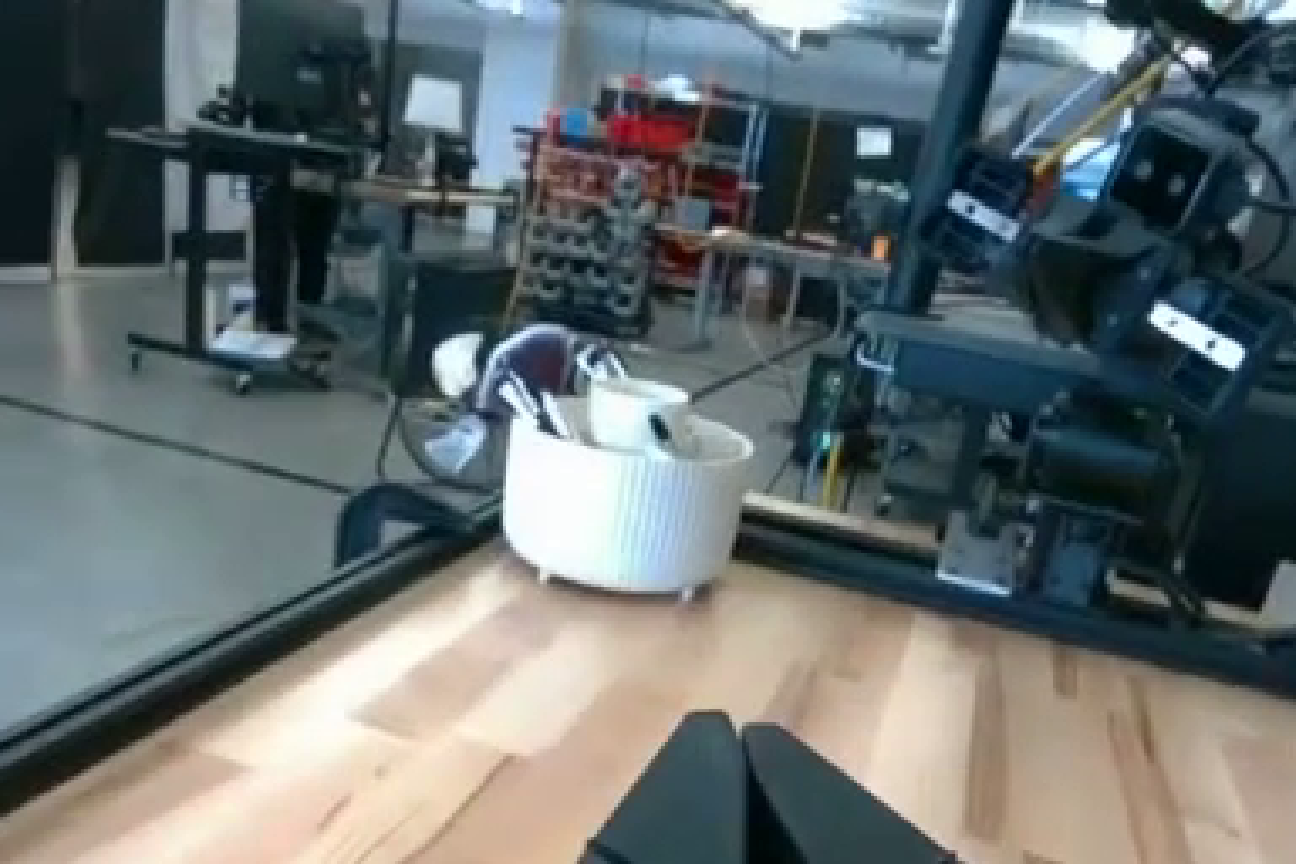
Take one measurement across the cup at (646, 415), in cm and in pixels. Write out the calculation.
Physical size ≈ 5.7 cm
Edges: (588, 415), (686, 415)
Apparent size = 686 − 588 = 98 px
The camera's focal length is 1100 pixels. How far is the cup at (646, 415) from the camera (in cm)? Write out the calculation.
Distance from the camera = focal length × physical size / apparent size = 1100 × 5.7 / 98 = 64.0 cm
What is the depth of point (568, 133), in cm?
490.5
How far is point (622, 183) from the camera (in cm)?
488.7
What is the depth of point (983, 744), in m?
0.550
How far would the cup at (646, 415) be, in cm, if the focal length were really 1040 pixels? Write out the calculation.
Distance from the camera = focal length × physical size / apparent size = 1040 × 5.7 / 98 = 60.5 cm
